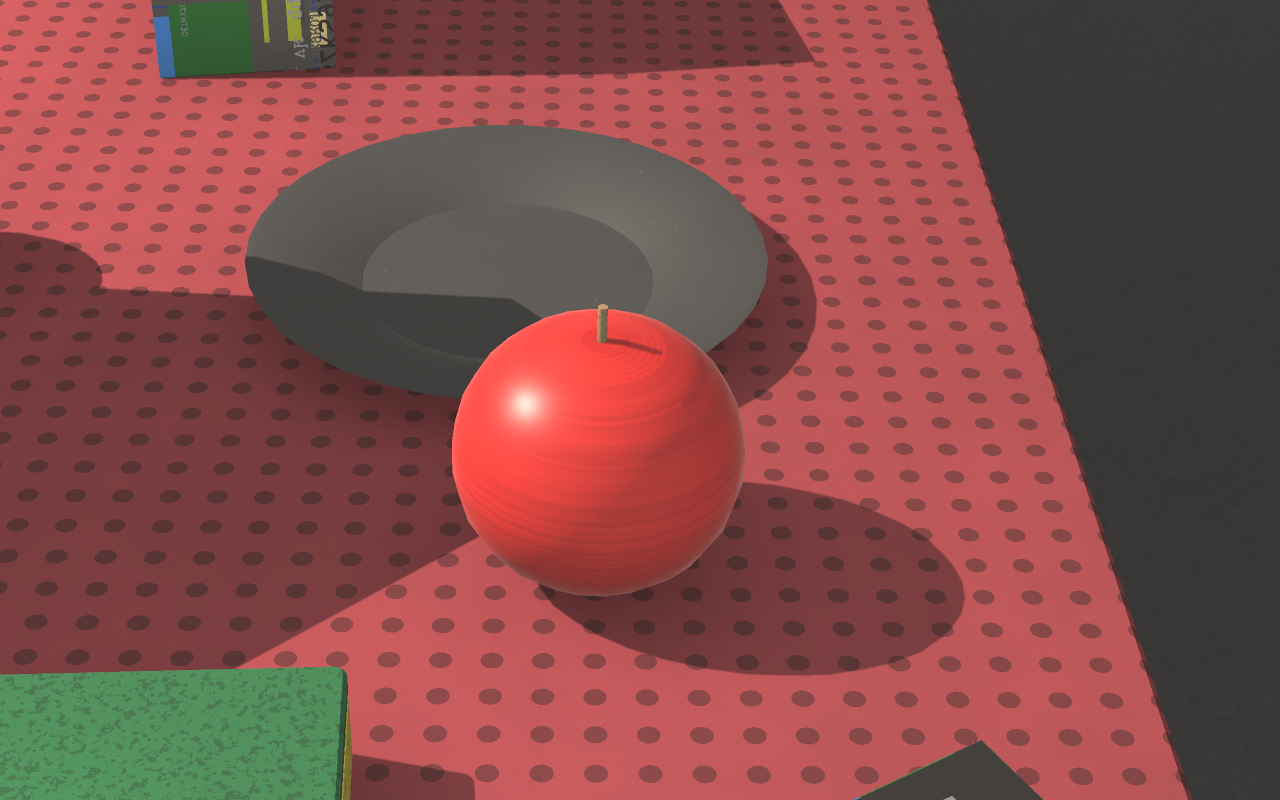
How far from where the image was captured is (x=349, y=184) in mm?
700

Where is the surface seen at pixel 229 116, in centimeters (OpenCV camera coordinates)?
(-15.2, -10.5, 76.2)

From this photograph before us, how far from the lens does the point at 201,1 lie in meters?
0.769

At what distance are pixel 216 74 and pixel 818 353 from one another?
0.920ft

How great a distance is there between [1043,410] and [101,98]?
1.220 feet

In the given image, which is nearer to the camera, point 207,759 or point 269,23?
point 207,759

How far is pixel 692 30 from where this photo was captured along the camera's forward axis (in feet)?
2.738

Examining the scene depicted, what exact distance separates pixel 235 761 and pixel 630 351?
14.2 centimetres

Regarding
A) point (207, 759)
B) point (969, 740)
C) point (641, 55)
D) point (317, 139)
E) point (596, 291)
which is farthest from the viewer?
point (641, 55)

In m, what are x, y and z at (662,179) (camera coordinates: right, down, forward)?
(0.008, -0.076, 0.709)

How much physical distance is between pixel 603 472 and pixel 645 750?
69 mm

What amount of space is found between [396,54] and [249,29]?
0.196ft

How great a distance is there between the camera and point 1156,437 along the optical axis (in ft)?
5.813

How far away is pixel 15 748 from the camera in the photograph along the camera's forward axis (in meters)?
0.460

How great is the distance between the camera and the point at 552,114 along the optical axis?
772 mm

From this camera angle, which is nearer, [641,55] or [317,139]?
[317,139]

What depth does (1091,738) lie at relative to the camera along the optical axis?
20.30 inches

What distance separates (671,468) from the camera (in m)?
0.512

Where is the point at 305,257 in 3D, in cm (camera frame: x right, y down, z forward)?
(-10.8, -4.6, 66.3)

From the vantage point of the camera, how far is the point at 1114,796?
500 millimetres

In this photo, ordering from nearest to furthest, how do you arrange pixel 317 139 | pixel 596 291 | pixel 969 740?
pixel 969 740 → pixel 596 291 → pixel 317 139

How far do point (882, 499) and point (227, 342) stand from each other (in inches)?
8.27

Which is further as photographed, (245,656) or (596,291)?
(596,291)
